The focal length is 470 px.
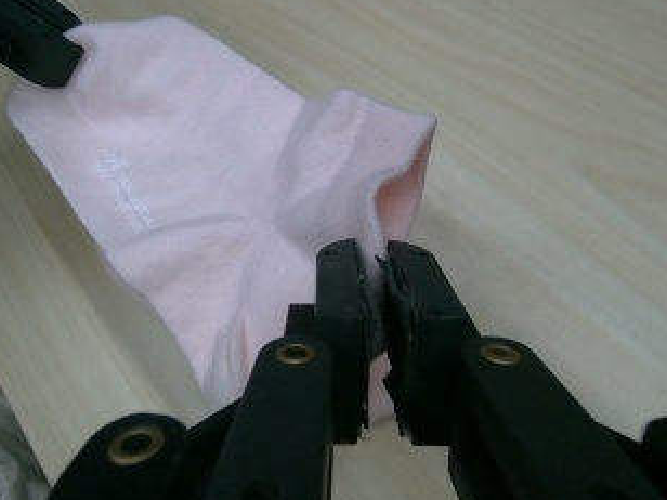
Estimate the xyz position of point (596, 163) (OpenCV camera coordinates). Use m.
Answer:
(0.116, -0.038, 0.208)

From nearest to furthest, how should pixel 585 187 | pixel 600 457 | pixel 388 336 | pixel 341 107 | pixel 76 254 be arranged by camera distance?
1. pixel 600 457
2. pixel 388 336
3. pixel 341 107
4. pixel 585 187
5. pixel 76 254

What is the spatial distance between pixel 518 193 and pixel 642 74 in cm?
9.1

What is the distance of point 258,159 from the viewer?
0.164m

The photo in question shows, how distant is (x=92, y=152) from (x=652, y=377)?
0.222 metres

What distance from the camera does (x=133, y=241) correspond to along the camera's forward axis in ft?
0.500

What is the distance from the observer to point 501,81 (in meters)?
0.235

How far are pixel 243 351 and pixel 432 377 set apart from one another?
0.058 m

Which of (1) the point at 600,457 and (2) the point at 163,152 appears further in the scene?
(2) the point at 163,152

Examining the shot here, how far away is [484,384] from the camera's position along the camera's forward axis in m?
0.063

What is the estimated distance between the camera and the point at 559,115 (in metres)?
0.221

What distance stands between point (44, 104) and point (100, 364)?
110 millimetres

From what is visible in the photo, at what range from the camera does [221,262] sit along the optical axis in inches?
5.84

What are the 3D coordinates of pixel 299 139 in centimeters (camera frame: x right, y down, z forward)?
(-1.1, -3.6, 15.2)

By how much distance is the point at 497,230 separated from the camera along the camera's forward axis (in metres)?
0.201

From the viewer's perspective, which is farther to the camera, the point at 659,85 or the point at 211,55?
the point at 659,85

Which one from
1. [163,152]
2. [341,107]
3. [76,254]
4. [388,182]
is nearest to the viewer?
[388,182]

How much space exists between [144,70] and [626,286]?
0.671 feet

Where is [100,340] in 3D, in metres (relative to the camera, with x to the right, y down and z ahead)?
(-0.104, 0.041, 0.208)

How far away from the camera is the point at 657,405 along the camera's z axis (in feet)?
0.538

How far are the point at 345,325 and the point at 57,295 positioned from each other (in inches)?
7.92

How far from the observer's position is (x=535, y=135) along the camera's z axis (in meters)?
0.218

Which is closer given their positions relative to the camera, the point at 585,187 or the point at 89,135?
the point at 89,135
